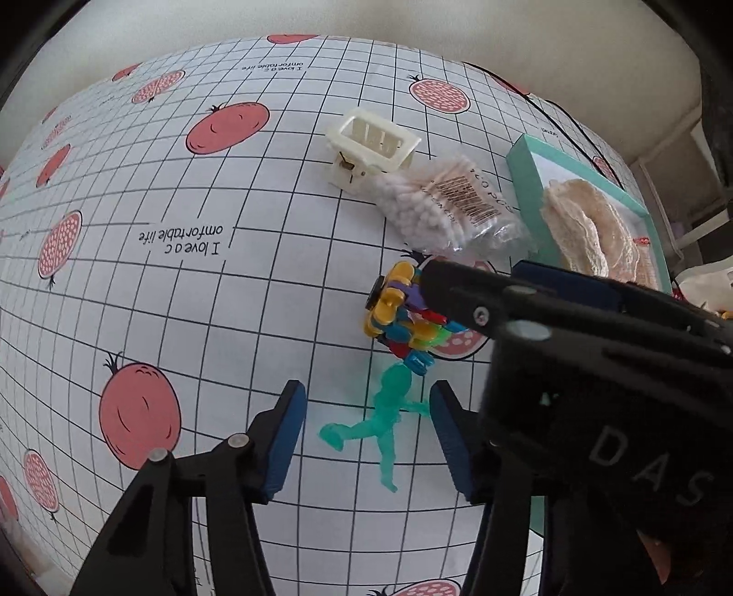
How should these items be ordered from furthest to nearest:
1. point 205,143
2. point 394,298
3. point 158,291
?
point 205,143 > point 158,291 > point 394,298

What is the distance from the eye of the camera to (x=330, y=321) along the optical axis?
0.467ft

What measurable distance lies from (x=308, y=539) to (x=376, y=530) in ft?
0.122

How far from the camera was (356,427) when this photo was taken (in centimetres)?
13.2

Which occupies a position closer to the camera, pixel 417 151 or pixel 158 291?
pixel 158 291

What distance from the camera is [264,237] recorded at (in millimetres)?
147

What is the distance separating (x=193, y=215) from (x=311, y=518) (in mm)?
188

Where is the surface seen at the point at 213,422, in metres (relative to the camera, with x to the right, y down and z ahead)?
(-0.078, 0.054, 0.122)

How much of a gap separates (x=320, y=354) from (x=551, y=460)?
11.9 centimetres

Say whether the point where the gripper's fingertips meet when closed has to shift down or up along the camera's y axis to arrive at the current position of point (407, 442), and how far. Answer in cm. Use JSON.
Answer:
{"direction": "down", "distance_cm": 3.0}

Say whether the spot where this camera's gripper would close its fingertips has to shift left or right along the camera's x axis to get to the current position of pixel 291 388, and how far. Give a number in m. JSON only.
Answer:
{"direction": "left", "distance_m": 0.029}

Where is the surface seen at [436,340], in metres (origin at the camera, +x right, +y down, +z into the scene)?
(0.030, 0.010, 0.116)

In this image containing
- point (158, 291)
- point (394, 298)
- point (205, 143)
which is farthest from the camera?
point (205, 143)

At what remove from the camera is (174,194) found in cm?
14.6

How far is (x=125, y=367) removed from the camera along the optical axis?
0.118 m

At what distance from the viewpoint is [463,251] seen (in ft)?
0.533

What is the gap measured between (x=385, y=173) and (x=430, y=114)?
4.75 inches

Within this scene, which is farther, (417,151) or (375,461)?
(417,151)

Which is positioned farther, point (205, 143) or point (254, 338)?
point (205, 143)

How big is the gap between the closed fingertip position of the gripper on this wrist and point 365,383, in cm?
0.7

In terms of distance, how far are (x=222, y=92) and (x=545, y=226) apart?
291mm

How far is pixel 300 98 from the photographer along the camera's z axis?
0.179 meters

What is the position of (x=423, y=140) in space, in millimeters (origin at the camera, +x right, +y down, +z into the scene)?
(44, -134, 182)

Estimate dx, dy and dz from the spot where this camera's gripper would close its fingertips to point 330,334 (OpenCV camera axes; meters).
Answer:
(-0.017, -0.025, 0.010)

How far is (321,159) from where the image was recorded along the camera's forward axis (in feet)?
0.542

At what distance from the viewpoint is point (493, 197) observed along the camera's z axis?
0.478 feet

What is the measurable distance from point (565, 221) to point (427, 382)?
4.95 inches
